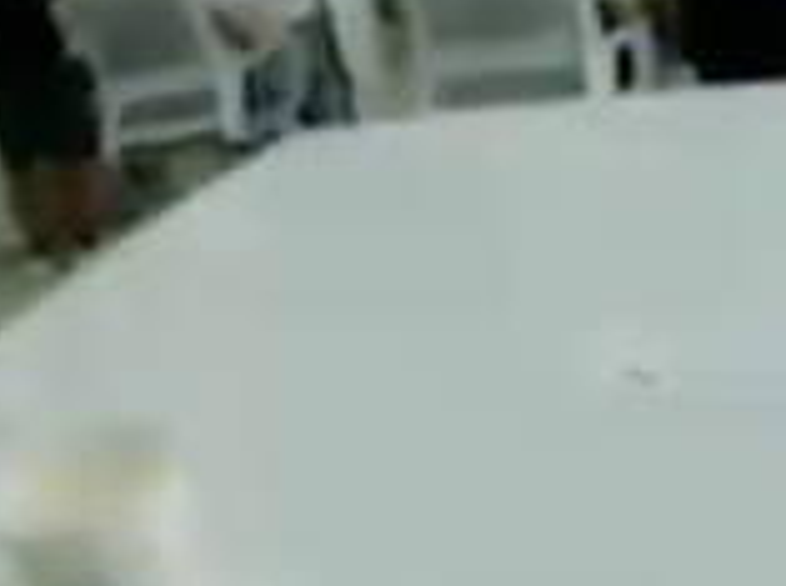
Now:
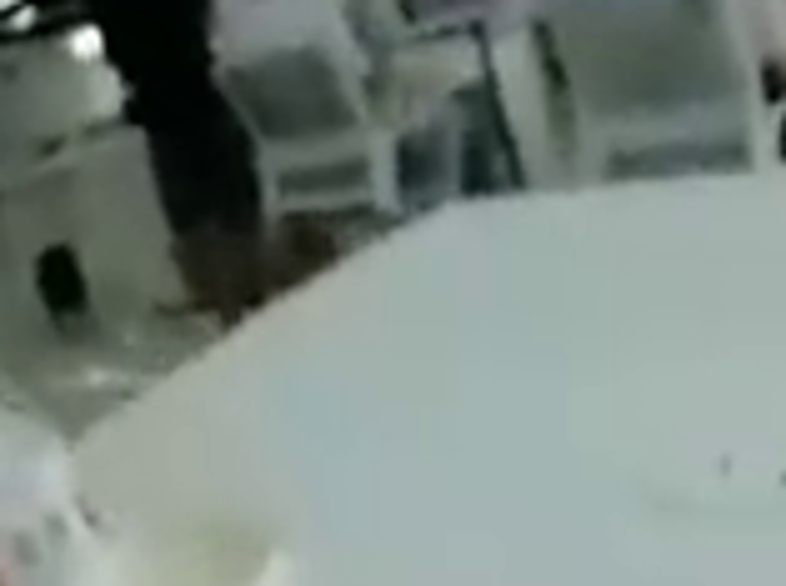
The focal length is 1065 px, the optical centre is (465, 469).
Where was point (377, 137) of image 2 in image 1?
[226, 69]
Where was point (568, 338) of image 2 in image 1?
[418, 255]
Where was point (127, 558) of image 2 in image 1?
[28, 466]
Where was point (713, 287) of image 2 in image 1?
[556, 205]
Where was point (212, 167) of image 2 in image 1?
[51, 109]
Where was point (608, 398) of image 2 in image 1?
[460, 307]
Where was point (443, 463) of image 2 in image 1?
[306, 373]
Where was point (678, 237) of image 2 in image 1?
[520, 159]
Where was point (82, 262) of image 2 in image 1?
out of view
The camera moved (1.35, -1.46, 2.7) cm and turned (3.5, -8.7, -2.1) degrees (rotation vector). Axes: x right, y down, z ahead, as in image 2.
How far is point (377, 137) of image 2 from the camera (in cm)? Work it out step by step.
In image 1: (226, 69)
Lens distortion: too large to triangulate
Depth ≈ 283.3 cm
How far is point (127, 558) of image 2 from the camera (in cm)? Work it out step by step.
In image 1: (28, 466)
Lens distortion: too large to triangulate
Depth ≈ 34.3 cm
